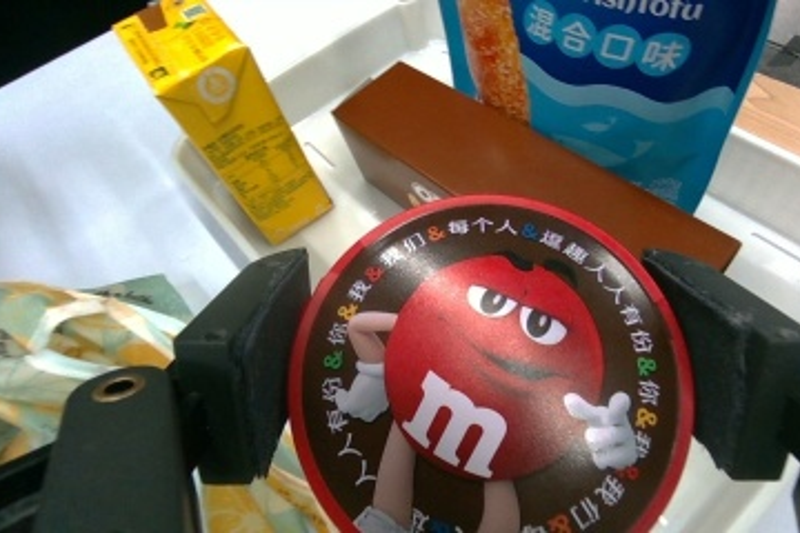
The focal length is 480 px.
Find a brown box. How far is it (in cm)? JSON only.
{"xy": [507, 161], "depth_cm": 20.4}
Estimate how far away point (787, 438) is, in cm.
6.8
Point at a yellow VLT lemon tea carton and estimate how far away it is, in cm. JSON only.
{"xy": [225, 127], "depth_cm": 20.5}
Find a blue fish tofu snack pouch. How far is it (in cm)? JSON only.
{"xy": [607, 76], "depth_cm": 17.4}
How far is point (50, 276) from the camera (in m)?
0.289
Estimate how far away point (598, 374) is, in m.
0.077
